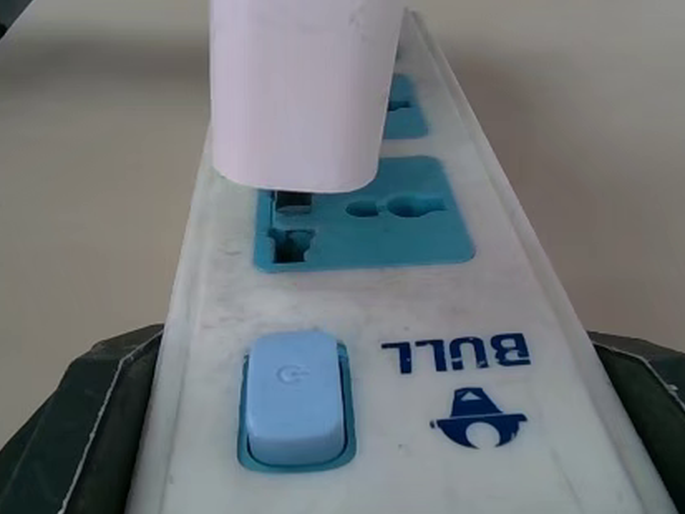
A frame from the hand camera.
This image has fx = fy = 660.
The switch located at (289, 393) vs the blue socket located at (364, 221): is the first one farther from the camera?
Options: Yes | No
No
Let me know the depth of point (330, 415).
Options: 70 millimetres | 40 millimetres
70 millimetres
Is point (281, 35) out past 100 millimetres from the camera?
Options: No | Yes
No
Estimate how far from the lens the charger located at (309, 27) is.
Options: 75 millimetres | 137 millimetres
75 millimetres
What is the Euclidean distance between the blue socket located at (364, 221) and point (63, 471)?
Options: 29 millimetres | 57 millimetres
57 millimetres
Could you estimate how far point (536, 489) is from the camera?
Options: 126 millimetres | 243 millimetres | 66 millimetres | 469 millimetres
66 millimetres
